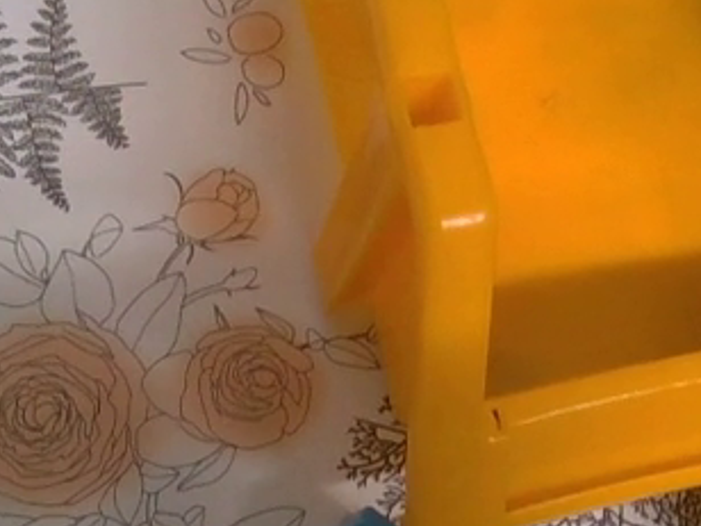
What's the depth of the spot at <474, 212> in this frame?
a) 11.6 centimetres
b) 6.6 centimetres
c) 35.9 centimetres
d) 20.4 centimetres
a

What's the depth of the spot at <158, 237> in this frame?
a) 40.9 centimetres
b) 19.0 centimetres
b

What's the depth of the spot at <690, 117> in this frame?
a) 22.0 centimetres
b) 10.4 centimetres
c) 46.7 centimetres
a

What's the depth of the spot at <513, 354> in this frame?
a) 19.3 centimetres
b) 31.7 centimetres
a

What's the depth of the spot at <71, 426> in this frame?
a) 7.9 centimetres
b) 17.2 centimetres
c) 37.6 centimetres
b

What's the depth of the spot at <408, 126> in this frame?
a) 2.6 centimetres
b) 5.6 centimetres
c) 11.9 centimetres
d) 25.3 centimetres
c

